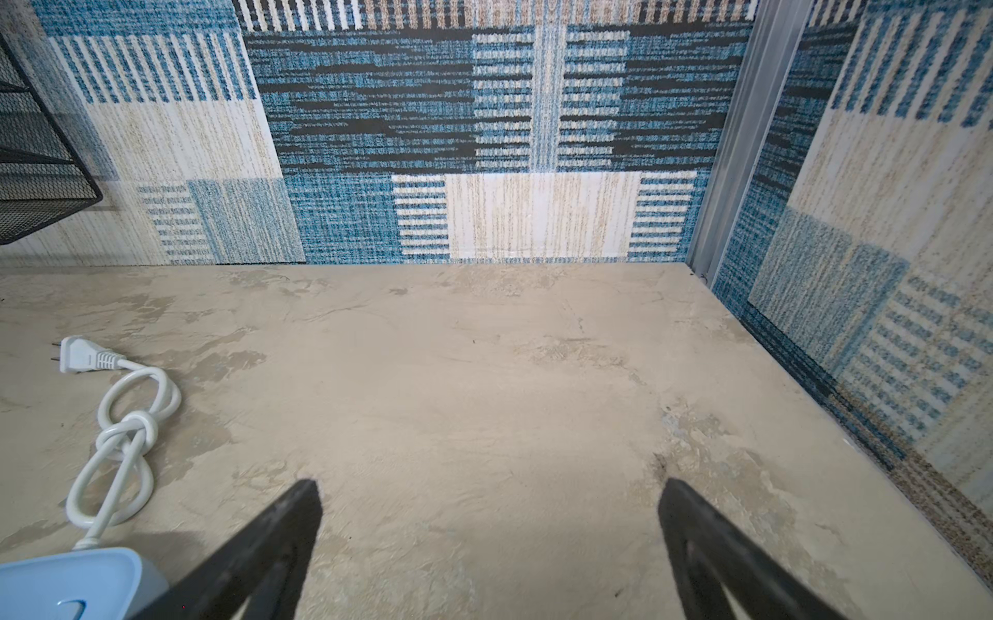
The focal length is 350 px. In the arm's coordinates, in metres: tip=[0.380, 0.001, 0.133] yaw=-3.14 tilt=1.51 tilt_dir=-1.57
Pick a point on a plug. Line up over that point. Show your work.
Plug: at (84, 356)
Going straight down, the gripper lands: below the picture
Error right in the picture: about -0.351 m
Error up in the picture: about 0.188 m
Picture right, in the arm's axes = (cos(yaw), sin(yaw)) = (cos(-3.14), sin(-3.14)) = (-1.000, -0.002)
Picture up, in the arm's axes = (-sin(yaw), cos(yaw)) = (0.002, -1.000)
Move = error right * picture right + error up * picture up = -0.351 * (-1.000, -0.002) + 0.188 * (0.002, -1.000) = (0.351, -0.187) m
Goal = tip + move = (0.380, 0.001) + (0.351, -0.187) = (0.731, -0.186) m
Distance to move = sqrt(0.351^2 + (-0.187)^2) = 0.398 m
Lined up before the move (within 0.02 m)? 0.398 >= 0.02, so no
